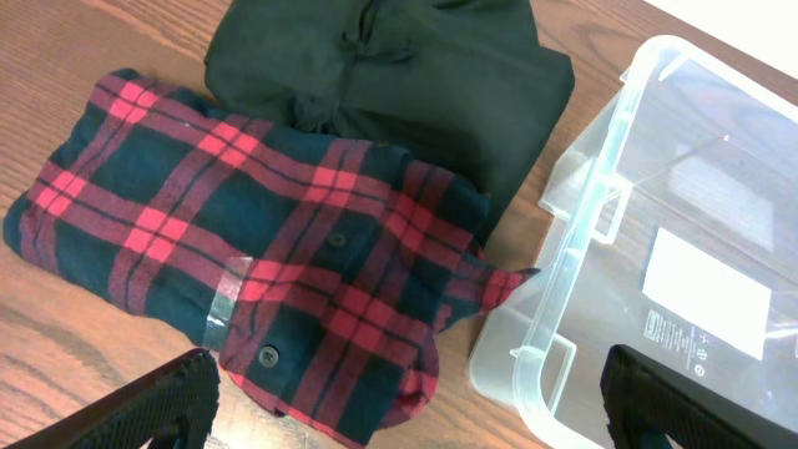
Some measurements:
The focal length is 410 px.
Question: For horizontal centring in the photo, must the container at 666,280 travel left or right?
A) right
B) left
Answer: B) left

Question: Would a leftward move of the gripper carry it away from the black garment at 425,75?
A) Yes
B) No
Answer: A) Yes

Question: On the screen, to get to the black garment at 425,75, which vertical direction does the container at 666,280 need to take?
A) up
B) down
Answer: A) up

